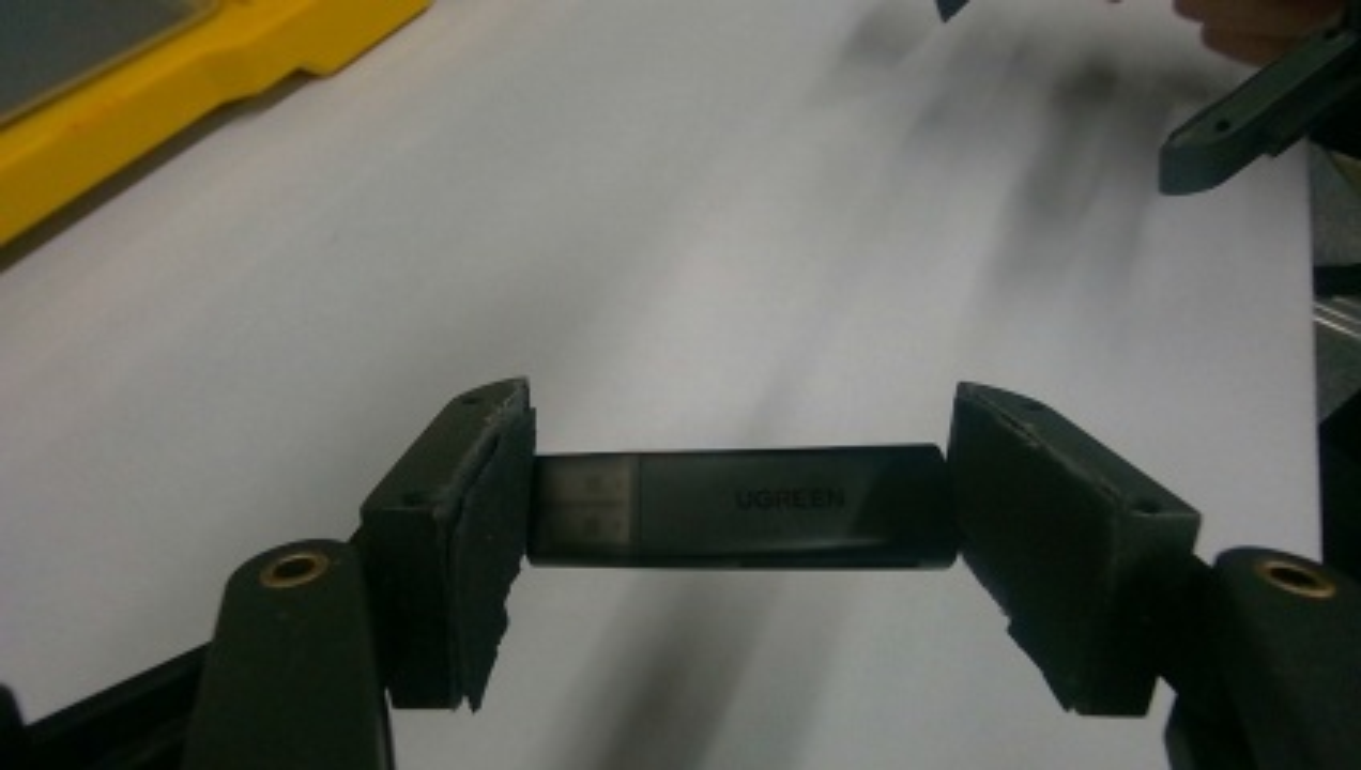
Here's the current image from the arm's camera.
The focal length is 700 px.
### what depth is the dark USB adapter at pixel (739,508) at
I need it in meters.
About 0.089 m

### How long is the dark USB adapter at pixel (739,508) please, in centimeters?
About 5.4 cm

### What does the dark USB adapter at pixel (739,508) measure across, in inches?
About 0.6 in

